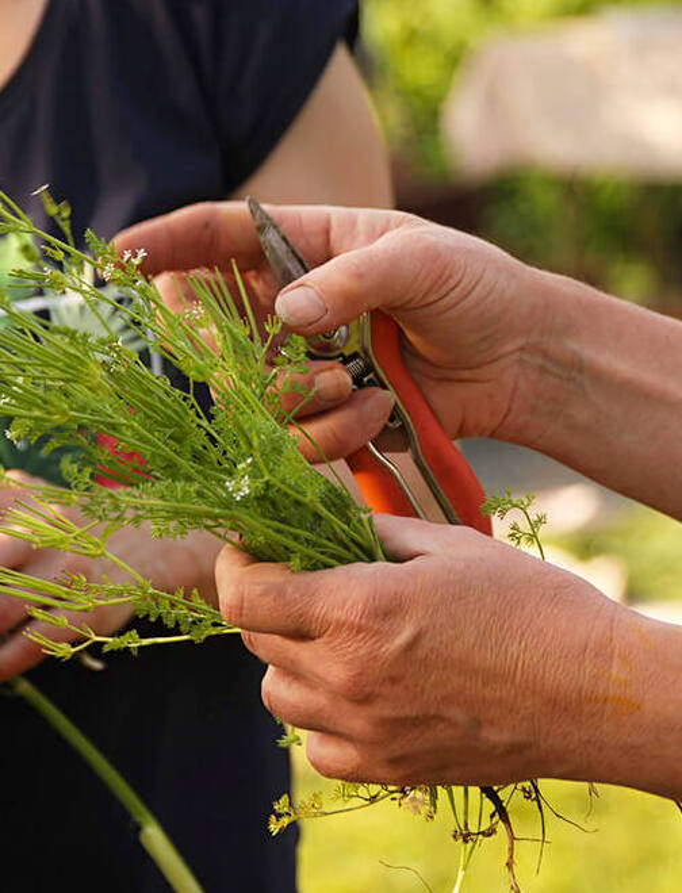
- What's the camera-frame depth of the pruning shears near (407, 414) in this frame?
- 70.1 cm
